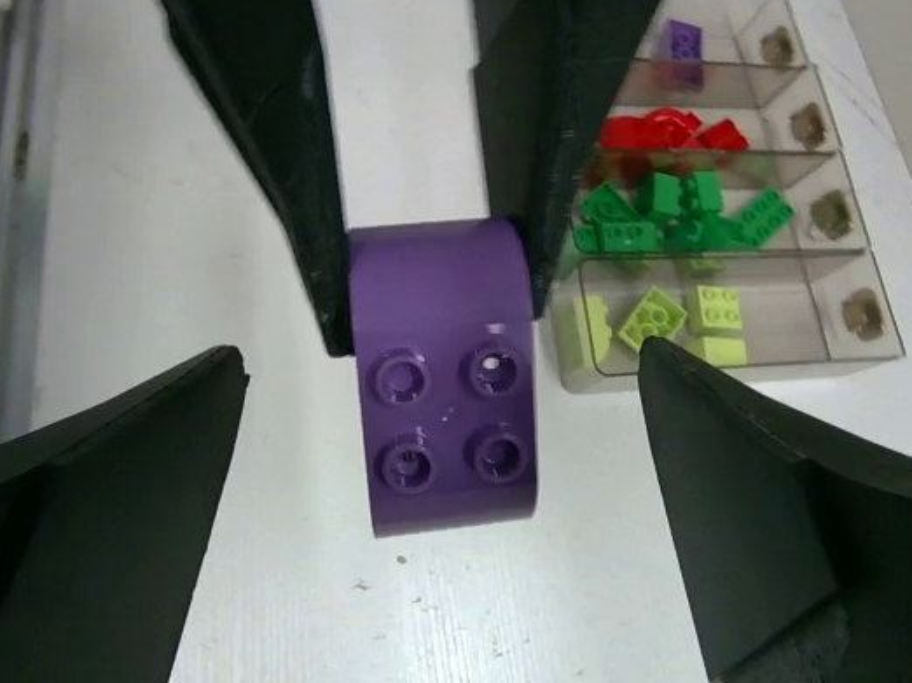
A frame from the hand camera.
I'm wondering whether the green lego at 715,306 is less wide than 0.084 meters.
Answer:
yes
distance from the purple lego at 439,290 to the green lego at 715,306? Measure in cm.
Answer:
42.0 centimeters
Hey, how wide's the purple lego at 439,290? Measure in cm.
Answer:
3.0 centimeters
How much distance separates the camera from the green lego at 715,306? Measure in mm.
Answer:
496 millimeters
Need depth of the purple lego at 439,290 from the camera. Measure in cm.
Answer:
12.0 centimeters
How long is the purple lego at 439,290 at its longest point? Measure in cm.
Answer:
5.6 centimeters
